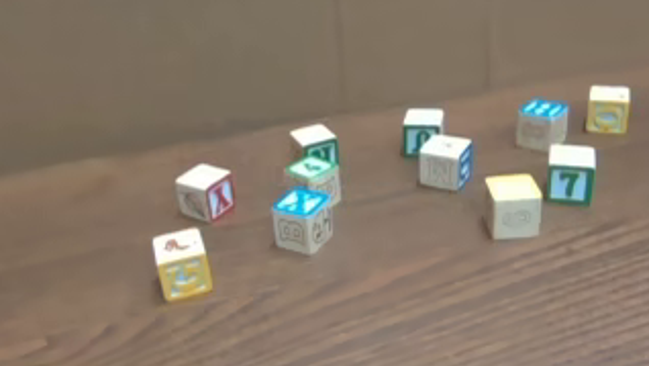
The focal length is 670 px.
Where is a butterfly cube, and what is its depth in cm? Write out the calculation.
Position in the image: (445, 150)
Opposite edges: (445, 135), (445, 189)
Size in pixels = 189 − 135 = 54 px
True size ≈ 4.0 cm
Distance from the camera = focal length × true size ÷ size in pixels = 670 × 4.0 ÷ 54 = 49.6 cm
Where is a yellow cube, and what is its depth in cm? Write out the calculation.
Position in the image: (178, 248)
Opposite edges: (175, 234), (190, 296)
Size in pixels = √((190 − 175)² + (296 − 234)²) = 64 px
True size ≈ 3.9 cm
Distance from the camera = focal length × true size ÷ size in pixels = 670 × 3.9 ÷ 64 = 40.8 cm
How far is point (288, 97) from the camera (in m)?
0.626
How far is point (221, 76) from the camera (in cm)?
60.3
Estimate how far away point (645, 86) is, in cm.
63.3
